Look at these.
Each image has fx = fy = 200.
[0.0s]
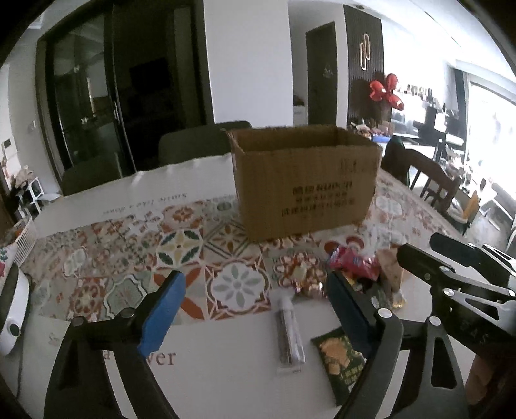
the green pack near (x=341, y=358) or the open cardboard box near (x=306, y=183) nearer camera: the green pack
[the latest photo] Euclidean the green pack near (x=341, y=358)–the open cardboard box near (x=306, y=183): 225 millimetres
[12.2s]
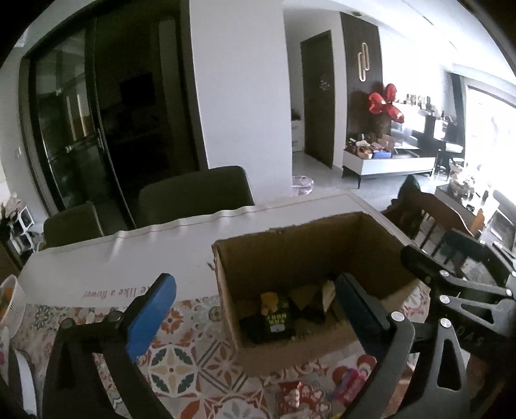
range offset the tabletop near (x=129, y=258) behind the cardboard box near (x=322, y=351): 239 millimetres
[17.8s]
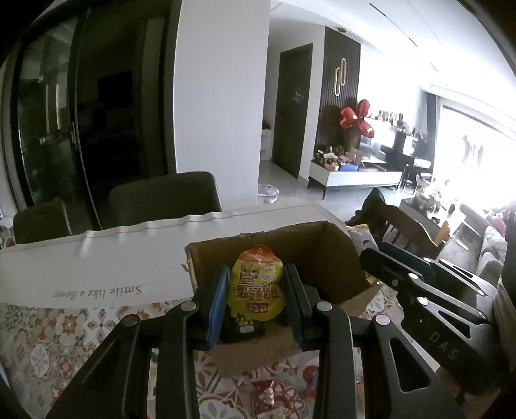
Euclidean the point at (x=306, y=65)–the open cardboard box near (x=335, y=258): 2910 millimetres
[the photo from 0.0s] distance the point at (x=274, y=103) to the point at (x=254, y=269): 1355 millimetres
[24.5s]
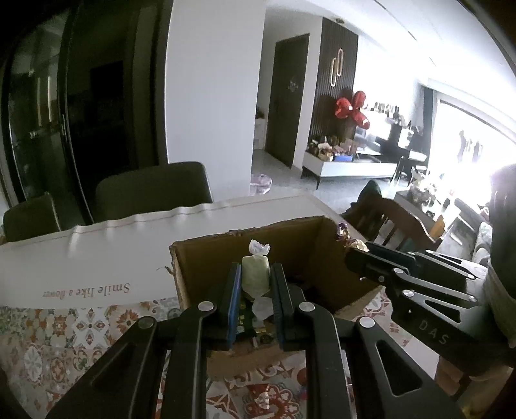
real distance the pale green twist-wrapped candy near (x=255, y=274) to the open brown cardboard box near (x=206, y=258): 142 millimetres
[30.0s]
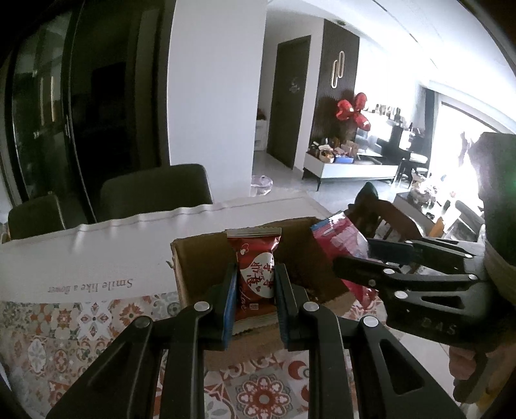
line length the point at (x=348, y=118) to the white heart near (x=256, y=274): 2791 millimetres
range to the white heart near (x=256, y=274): 105 millimetres
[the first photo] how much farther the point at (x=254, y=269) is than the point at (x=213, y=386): 131 millimetres
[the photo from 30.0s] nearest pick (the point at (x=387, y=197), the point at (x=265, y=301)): the point at (x=265, y=301)
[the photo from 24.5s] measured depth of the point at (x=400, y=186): 3009 millimetres
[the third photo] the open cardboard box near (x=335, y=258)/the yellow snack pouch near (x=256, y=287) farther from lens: the open cardboard box
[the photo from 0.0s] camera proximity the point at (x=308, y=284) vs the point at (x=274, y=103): the point at (x=308, y=284)
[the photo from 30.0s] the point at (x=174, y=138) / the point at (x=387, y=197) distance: 2920 millimetres
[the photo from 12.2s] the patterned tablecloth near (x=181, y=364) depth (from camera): 235 millimetres
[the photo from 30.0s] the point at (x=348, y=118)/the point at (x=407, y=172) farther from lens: the point at (x=407, y=172)
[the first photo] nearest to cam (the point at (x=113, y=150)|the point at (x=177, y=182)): the point at (x=177, y=182)
